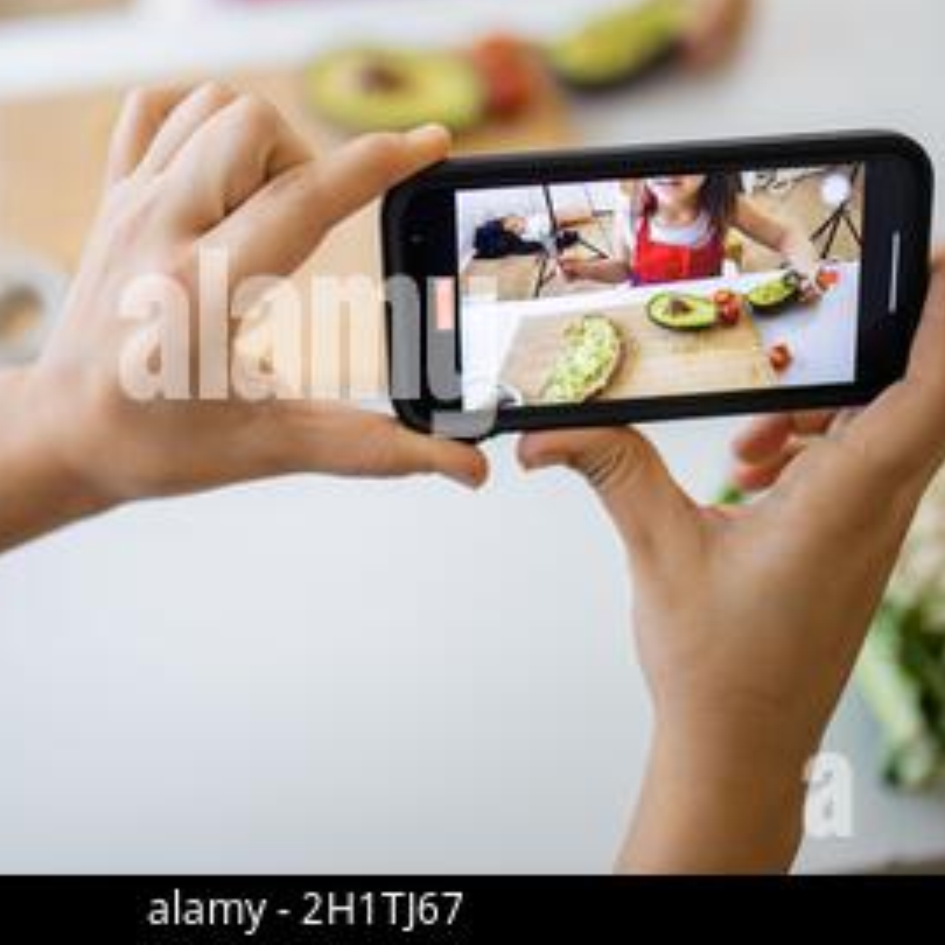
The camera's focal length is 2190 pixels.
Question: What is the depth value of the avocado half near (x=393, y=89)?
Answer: 40.6 in

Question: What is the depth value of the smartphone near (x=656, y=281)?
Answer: 26.9 in

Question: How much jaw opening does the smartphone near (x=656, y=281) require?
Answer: 3.3 in

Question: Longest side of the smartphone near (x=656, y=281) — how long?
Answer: 6.7 in

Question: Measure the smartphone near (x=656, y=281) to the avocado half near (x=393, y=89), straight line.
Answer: 14.5 in

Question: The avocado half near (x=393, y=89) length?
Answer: 3.3 in

